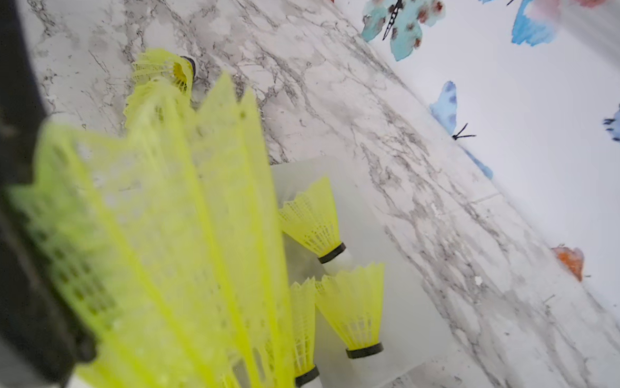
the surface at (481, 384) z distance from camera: 31.8 centimeters
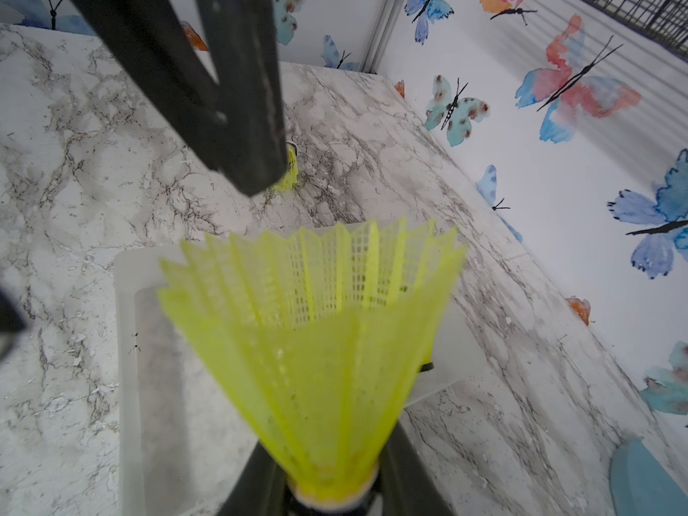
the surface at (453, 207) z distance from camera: 49.7 centimeters
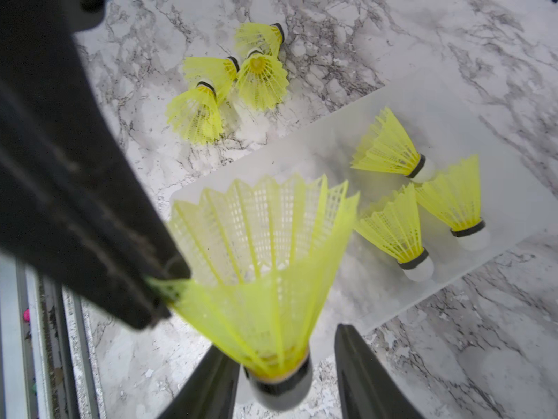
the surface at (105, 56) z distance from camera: 36.6 centimeters
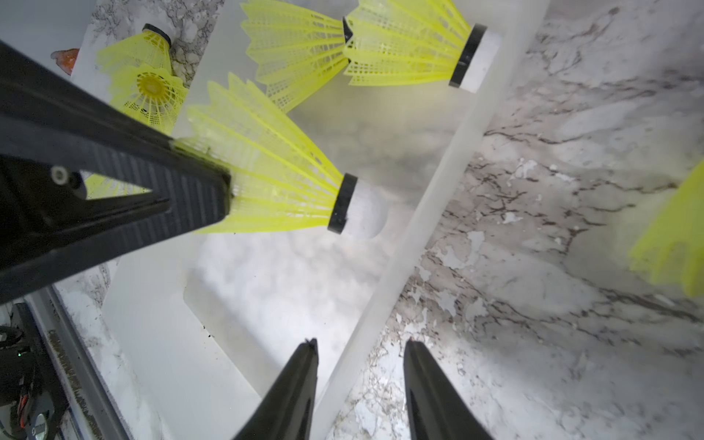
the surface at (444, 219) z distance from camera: 14.1 centimeters
